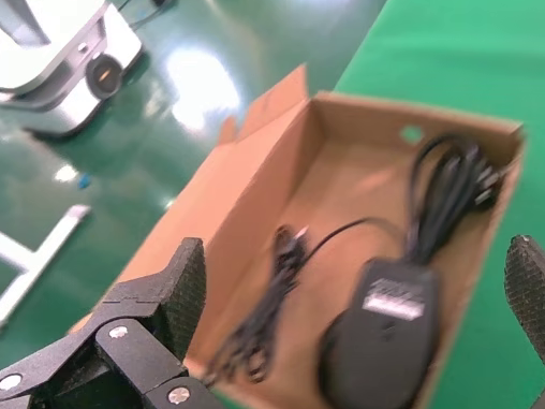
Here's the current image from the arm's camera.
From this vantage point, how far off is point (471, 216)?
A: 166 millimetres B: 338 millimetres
B

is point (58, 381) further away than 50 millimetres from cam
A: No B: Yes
B

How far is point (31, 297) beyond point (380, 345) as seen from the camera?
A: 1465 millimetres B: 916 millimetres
A

